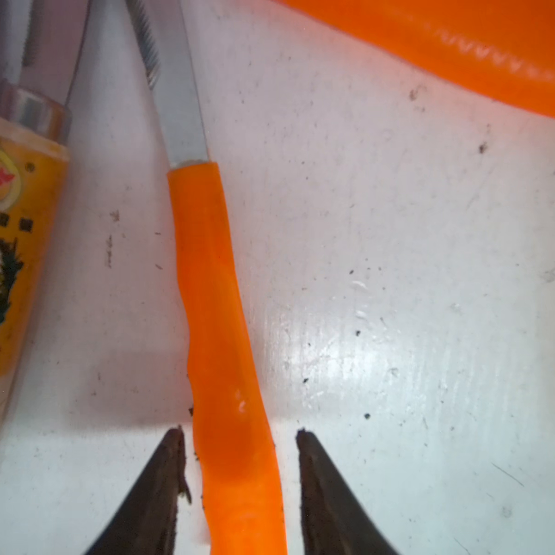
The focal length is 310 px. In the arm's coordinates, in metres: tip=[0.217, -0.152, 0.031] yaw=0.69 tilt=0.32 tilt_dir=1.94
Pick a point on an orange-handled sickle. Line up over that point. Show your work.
Orange-handled sickle: at (538, 60)
Where the gripper would land: (234, 442)
Gap right in the picture ≈ 0.092 m
Gap up in the picture ≈ 0.108 m
Picture right, in the arm's axes = (cos(yaw), sin(yaw)) = (cos(0.69), sin(0.69)) = (0.771, 0.637)
Picture up, in the arm's axes = (-sin(yaw), cos(yaw)) = (-0.637, 0.771)
Move = gap right × picture right + gap up × picture up = 0.092 × (0.771, 0.637) + 0.108 × (-0.637, 0.771) = (0.002, 0.142) m
Target = tip + move = (0.217, -0.152) + (0.002, 0.142) = (0.219, -0.010) m
Distance to move = √(0.002² + 0.142²) = 0.142 m
Lined up to begin with (within 0.02 m)? 0.142 ≥ 0.02, so no
